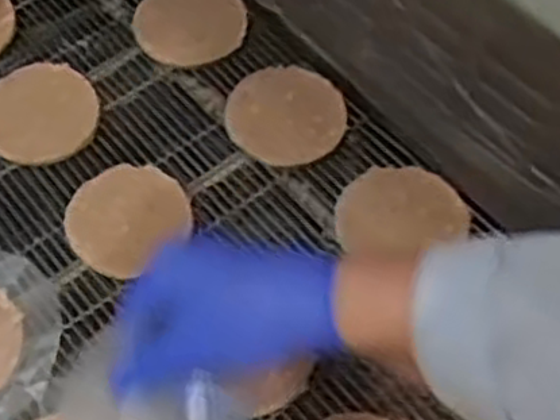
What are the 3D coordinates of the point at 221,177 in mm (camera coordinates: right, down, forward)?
(-41, -22, 652)

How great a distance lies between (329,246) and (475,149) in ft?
0.41

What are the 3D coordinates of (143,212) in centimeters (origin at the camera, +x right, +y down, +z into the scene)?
(-9.2, 0.2, 62.6)

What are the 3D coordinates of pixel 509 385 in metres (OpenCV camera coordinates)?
(0.097, 0.075, 0.400)

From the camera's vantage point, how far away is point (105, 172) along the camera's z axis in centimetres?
64.5

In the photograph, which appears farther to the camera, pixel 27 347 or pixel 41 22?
pixel 41 22

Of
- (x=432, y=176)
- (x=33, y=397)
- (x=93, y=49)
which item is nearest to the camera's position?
(x=33, y=397)

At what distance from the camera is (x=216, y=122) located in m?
0.68

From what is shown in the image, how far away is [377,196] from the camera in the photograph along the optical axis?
0.62m

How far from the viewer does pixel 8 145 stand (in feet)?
2.18

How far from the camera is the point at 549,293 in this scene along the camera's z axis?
40.3 cm

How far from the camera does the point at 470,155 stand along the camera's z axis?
555mm

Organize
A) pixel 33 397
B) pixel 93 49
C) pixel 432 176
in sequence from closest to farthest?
1. pixel 33 397
2. pixel 432 176
3. pixel 93 49

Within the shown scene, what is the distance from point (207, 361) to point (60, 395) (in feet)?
0.43

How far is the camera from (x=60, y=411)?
1.802 ft

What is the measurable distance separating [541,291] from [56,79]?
417 mm

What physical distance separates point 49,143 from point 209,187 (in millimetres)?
121

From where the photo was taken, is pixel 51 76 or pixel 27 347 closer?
pixel 27 347

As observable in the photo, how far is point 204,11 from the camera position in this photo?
730 mm

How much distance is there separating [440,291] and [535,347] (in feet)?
0.15

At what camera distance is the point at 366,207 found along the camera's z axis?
0.62 m

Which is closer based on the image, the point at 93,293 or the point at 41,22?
the point at 93,293

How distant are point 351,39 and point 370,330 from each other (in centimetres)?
22.9
